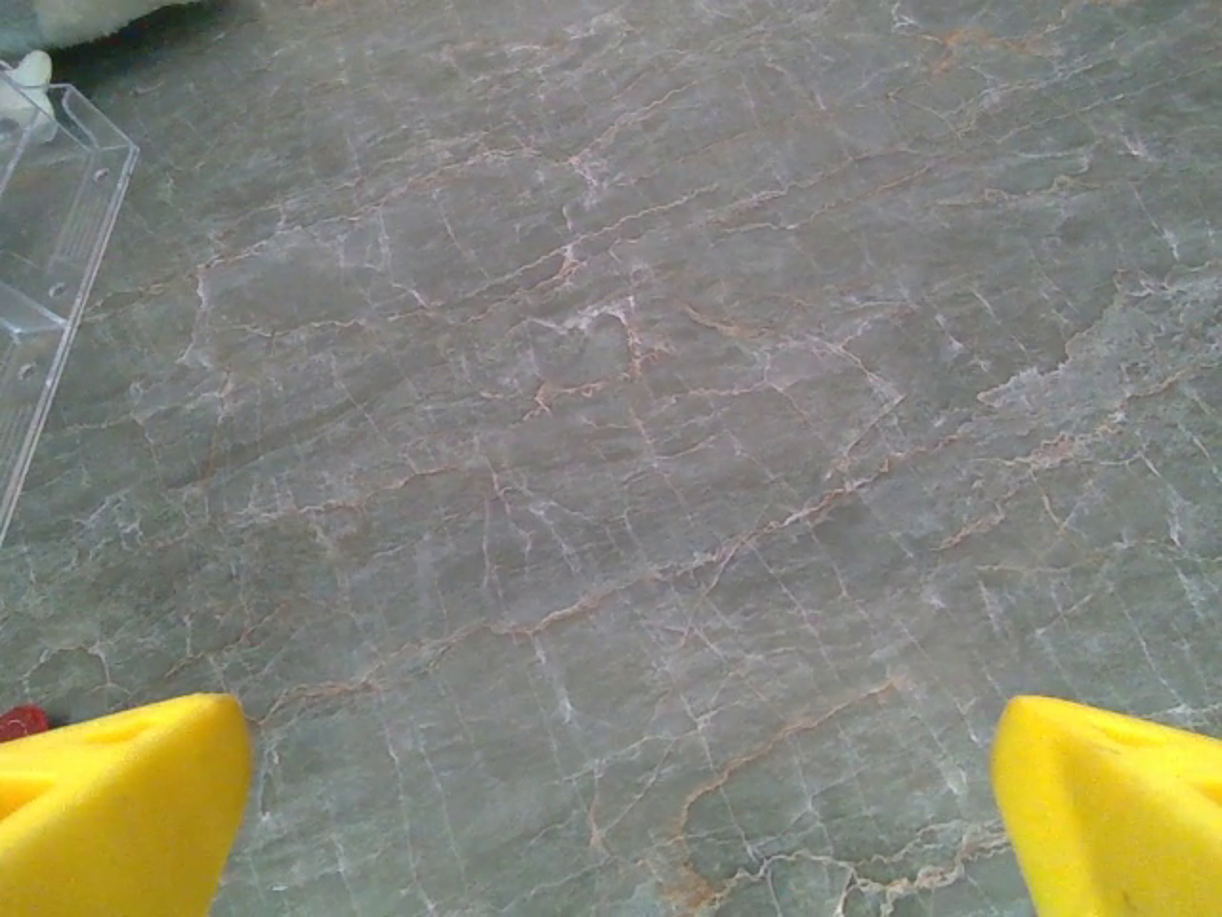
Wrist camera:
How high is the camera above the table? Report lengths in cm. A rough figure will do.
19cm.

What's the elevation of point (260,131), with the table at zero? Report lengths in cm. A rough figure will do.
0cm.

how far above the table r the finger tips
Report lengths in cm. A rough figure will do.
9cm.

